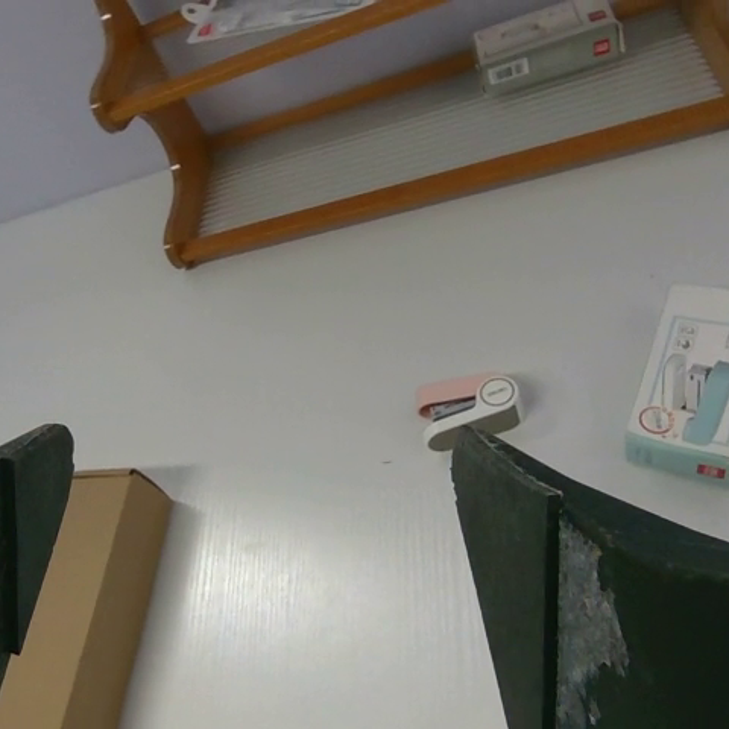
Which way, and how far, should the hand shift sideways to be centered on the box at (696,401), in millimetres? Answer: I'd say 231 mm to the right.
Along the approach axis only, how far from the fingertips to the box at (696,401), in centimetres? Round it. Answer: 13 cm.
